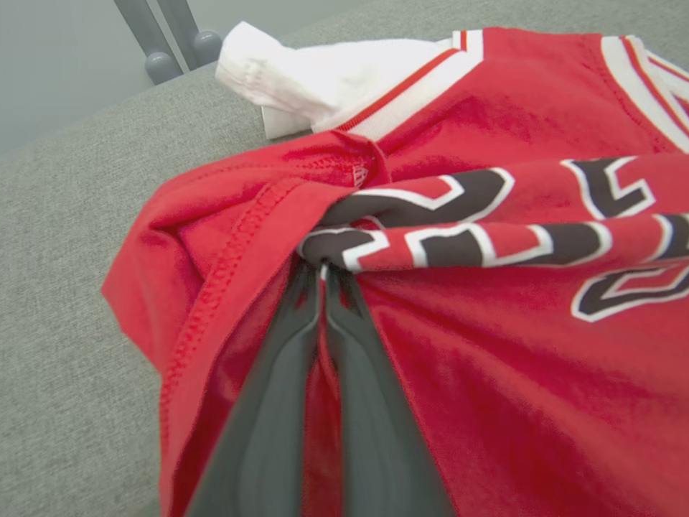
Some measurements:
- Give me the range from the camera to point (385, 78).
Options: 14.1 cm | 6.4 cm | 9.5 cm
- 14.1 cm
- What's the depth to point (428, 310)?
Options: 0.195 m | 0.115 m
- 0.115 m
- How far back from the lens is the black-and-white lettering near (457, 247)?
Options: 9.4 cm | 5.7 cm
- 9.4 cm
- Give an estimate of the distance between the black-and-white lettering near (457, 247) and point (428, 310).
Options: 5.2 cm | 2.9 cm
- 2.9 cm
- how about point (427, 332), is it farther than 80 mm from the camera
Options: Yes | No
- Yes
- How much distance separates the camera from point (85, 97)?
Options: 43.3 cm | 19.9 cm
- 43.3 cm
